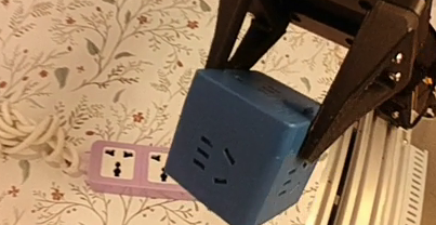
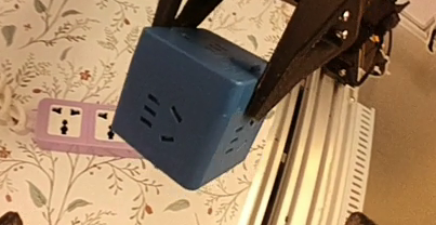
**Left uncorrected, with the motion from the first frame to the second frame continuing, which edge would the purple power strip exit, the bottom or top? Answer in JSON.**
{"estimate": "top"}

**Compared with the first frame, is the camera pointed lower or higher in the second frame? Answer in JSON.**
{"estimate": "lower"}

